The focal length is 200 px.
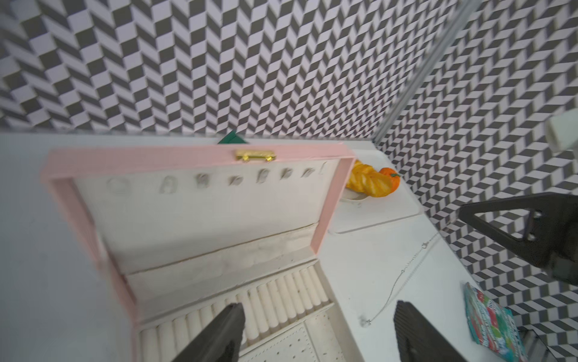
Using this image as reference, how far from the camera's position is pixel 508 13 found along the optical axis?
48.3 centimetres

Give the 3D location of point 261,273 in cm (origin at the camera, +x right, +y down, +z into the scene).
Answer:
(-6.4, 10.9, 29.3)

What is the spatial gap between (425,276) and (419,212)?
20.7cm

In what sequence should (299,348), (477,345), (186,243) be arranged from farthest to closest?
(477,345), (299,348), (186,243)

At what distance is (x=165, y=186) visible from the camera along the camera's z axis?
0.508 feet

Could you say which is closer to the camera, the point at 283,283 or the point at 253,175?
the point at 253,175

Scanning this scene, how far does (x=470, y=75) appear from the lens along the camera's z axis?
55.6 cm

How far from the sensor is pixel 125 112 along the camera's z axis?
1.292ft

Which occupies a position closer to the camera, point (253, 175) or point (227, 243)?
point (253, 175)

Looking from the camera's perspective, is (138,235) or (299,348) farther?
(299,348)

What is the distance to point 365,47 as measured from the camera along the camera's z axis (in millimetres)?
500

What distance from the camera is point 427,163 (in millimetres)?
674

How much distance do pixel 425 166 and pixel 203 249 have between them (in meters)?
0.706

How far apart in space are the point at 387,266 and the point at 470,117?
459 millimetres

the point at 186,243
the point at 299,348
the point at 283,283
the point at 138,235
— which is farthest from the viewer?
the point at 283,283

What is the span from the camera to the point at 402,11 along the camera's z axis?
18.48 inches

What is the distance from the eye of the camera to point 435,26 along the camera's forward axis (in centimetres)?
54.5

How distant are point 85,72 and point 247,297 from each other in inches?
16.76

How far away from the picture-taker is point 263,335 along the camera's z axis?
0.258 m

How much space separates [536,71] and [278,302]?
2.331 ft

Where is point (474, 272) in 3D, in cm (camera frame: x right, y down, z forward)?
(50.6, 22.1, 60.6)

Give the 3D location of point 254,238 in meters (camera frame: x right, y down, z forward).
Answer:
(-0.066, 0.056, 0.263)

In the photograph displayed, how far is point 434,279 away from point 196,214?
1.829 ft
